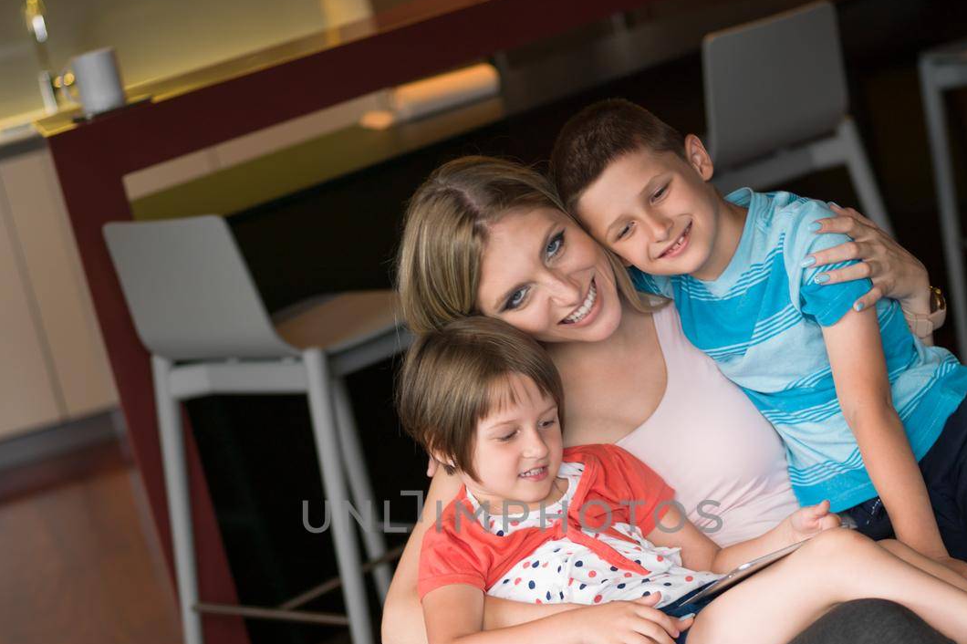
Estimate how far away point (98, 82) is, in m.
2.562
